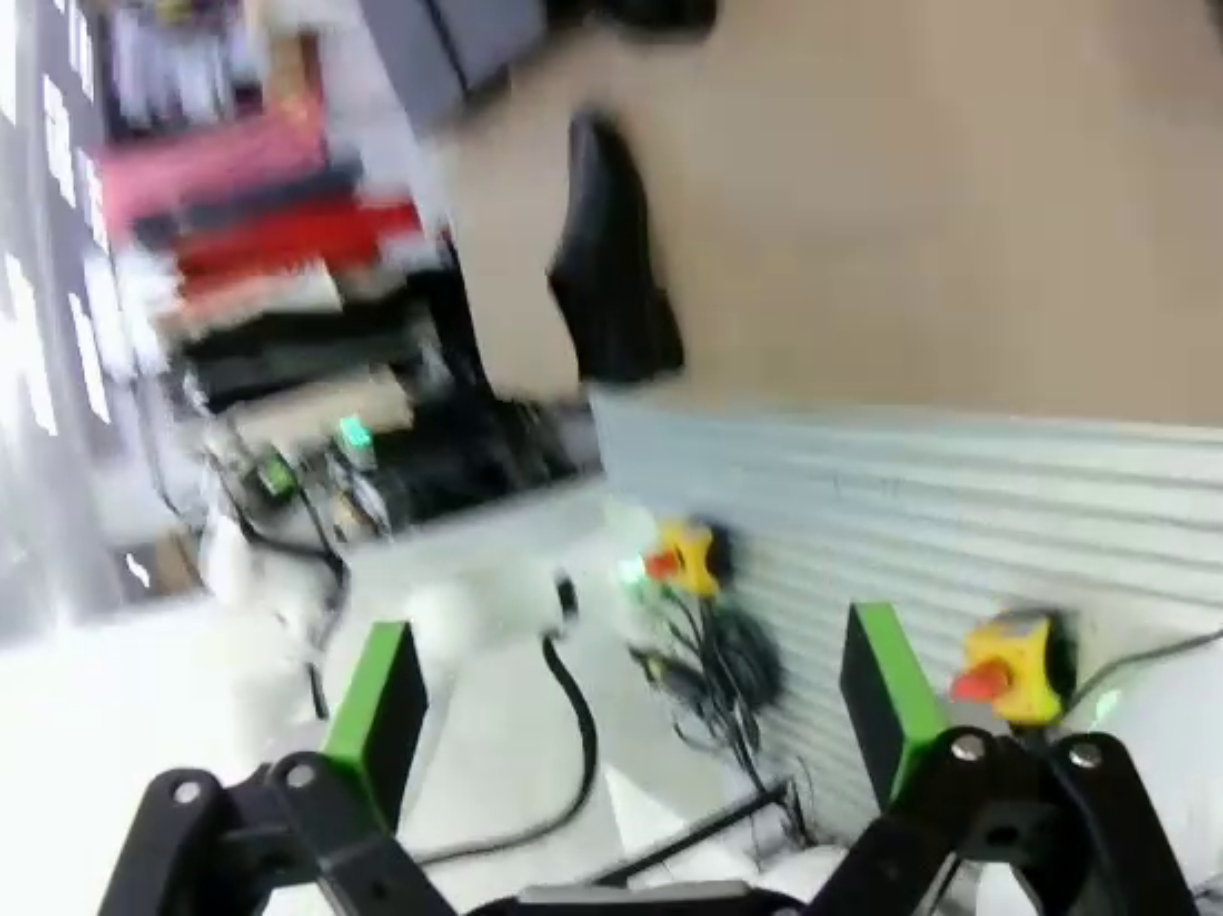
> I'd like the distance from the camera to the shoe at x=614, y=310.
About 72.6 centimetres.
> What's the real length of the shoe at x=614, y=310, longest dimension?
Maybe 25.7 centimetres.
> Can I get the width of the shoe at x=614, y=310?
9.0 centimetres
